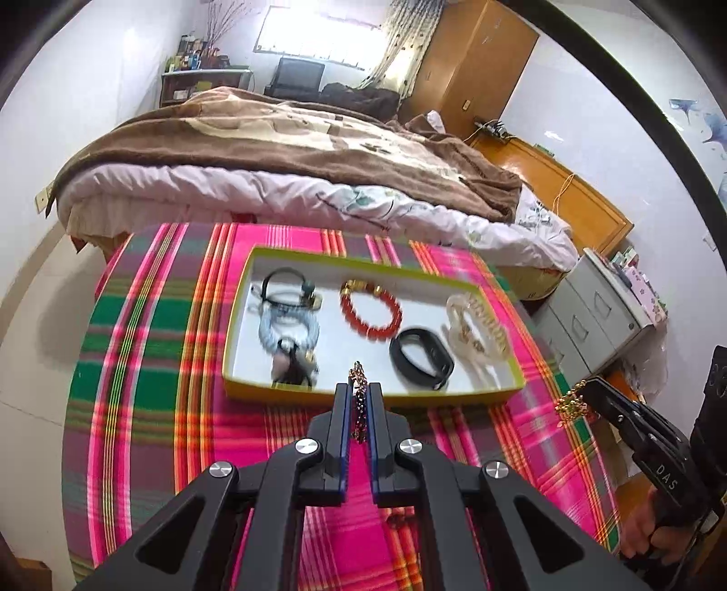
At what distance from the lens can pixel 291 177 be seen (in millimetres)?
562

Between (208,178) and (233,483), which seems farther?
(208,178)

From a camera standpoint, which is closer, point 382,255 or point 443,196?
point 382,255

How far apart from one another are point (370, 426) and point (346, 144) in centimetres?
107.7

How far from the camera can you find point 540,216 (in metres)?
1.03

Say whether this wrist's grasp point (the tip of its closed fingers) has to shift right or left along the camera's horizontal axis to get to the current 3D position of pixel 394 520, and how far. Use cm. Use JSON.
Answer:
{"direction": "right", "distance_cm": 2.5}

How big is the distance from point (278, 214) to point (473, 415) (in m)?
0.53

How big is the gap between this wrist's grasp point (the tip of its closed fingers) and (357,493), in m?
0.10

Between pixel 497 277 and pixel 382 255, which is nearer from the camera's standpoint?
pixel 382 255

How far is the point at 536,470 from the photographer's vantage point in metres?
0.22

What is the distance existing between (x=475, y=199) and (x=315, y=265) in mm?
931

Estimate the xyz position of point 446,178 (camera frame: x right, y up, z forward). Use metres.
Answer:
(0.369, 0.596, 1.048)

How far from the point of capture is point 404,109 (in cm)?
207.6

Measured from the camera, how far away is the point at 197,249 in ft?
0.90

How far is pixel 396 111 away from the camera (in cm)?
204.5

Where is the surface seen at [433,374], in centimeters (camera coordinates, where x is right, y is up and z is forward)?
(6.4, -5.0, 23.8)

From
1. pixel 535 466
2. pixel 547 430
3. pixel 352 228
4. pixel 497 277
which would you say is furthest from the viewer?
pixel 352 228

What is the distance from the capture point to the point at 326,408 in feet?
0.69

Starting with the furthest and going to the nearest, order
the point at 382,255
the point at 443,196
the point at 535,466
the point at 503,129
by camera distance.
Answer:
the point at 503,129 → the point at 443,196 → the point at 382,255 → the point at 535,466

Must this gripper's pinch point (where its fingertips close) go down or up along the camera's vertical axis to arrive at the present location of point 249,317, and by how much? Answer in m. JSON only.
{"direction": "up", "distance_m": 0.035}

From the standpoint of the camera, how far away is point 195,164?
0.48 m

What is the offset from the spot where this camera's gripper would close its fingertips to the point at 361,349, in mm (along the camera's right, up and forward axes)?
(1, 6, 125)

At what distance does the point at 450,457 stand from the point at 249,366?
0.606 ft

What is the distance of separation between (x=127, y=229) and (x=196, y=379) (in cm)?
53.5

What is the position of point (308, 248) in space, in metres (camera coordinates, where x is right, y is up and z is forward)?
(-0.064, 0.086, 0.334)

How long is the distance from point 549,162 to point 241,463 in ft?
6.51

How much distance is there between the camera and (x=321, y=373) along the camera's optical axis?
0.23 meters
